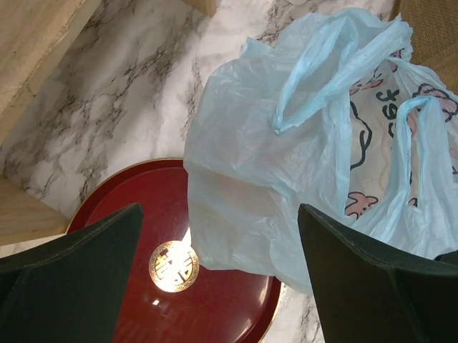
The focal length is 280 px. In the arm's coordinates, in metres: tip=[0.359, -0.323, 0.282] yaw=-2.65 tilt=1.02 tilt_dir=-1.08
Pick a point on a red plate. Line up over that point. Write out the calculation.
Red plate: at (218, 306)
Where the gripper would land: (223, 212)
Offset right in the image ≈ -0.009 m
Offset up in the image ≈ -0.130 m
Image right, in the arm's axes = (cos(yaw), sin(yaw)) = (cos(-2.65), sin(-2.65)) = (-0.882, -0.472)
Image up, in the arm's axes = (-sin(yaw), cos(yaw)) = (0.472, -0.882)
Move = offset right × image right + offset up × image up = -0.009 × (-0.882, -0.472) + (-0.130) × (0.472, -0.882) = (-0.053, 0.119) m
Goal = tip + move = (0.359, -0.323) + (-0.053, 0.119) = (0.306, -0.204) m
Length of the move = √((-0.053)² + 0.119²) = 0.130 m
Lined up to begin with (within 0.02 m)? 0.130 ≥ 0.02, so no
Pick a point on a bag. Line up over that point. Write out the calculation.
Bag: at (296, 121)
Where the gripper would land: (223, 212)
Offset right in the image ≈ 0.059 m
Offset up in the image ≈ 0.073 m
Image right, in the arm's axes = (cos(yaw), sin(yaw)) = (cos(-2.65), sin(-2.65)) = (-0.882, -0.472)
Image up, in the arm's axes = (-sin(yaw), cos(yaw)) = (0.472, -0.882)
Move = offset right × image right + offset up × image up = 0.059 × (-0.882, -0.472) + 0.073 × (0.472, -0.882) = (-0.018, -0.092) m
Goal = tip + move = (0.359, -0.323) + (-0.018, -0.092) = (0.341, -0.415) m
Length of the move = √((-0.018)² + (-0.092)²) = 0.094 m
Lined up to begin with (within 0.02 m)? 0.094 ≥ 0.02, so no
